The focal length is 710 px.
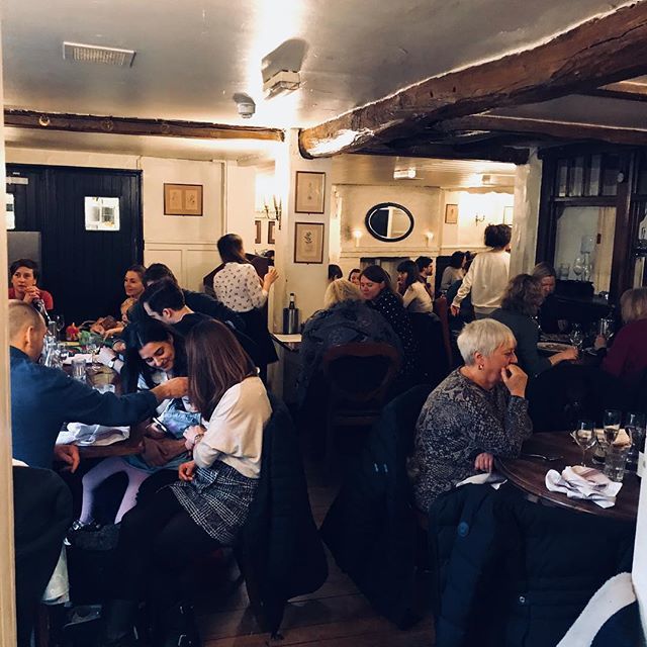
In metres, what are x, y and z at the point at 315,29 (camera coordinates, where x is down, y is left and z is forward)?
(-1.14, 0.03, 2.77)

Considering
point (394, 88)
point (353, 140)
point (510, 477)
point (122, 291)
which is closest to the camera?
point (510, 477)

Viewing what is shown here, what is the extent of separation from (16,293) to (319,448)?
99.5 inches

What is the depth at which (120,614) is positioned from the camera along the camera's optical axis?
98.2 inches

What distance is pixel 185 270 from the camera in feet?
26.8

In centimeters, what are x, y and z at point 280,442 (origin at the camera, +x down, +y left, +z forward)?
(41, 15, 248)

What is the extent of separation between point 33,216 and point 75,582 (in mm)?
5757

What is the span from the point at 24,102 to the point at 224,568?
348 cm

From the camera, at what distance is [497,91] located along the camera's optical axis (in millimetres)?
3014

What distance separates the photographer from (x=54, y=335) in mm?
4234

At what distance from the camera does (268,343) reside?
555cm

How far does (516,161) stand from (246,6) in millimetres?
4740

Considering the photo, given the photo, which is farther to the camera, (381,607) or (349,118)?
(349,118)

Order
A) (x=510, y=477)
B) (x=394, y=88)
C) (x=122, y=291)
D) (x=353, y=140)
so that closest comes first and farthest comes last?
1. (x=510, y=477)
2. (x=394, y=88)
3. (x=353, y=140)
4. (x=122, y=291)

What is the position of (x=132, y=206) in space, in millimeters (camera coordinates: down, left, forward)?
(-1304, 2128, 7953)

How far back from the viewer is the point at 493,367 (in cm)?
271

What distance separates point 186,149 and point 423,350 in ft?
10.3

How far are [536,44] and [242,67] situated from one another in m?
1.42

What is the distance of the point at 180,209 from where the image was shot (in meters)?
8.04

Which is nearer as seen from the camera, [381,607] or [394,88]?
[381,607]

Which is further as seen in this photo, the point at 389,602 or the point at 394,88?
the point at 394,88

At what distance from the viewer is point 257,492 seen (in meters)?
2.50

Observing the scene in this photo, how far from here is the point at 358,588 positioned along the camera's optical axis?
10.0ft
